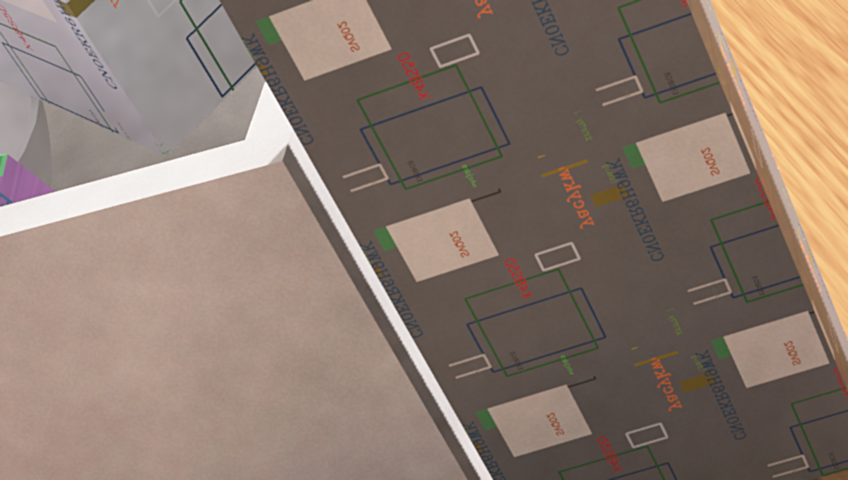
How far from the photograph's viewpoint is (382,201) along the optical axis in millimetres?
433

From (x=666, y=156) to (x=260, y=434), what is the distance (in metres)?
0.139

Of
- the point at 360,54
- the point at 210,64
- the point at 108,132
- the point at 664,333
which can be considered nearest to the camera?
the point at 360,54

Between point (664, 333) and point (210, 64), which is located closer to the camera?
point (664, 333)

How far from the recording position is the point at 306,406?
19.59 inches

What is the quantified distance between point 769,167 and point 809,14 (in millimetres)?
187

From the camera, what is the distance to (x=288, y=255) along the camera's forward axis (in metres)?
0.466

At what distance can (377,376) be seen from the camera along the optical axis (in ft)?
1.599

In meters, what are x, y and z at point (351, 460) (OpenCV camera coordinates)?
(-0.018, 0.055, 0.508)

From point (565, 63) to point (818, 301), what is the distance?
94 mm

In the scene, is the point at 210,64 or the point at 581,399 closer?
the point at 581,399

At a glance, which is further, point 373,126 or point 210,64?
point 210,64

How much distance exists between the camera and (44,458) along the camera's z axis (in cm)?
52.4

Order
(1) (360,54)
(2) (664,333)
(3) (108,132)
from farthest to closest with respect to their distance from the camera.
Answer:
(3) (108,132) > (2) (664,333) > (1) (360,54)

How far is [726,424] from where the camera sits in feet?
1.538

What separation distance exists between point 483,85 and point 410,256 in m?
0.047

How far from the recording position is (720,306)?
17.63 inches

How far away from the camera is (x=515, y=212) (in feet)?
1.422

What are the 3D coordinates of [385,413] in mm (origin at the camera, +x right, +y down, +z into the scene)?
(-9, 42, 495)

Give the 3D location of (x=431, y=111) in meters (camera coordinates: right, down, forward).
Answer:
(0.002, -0.026, 0.418)

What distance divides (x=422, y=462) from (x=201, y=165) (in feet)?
0.319

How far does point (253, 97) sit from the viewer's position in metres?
0.727
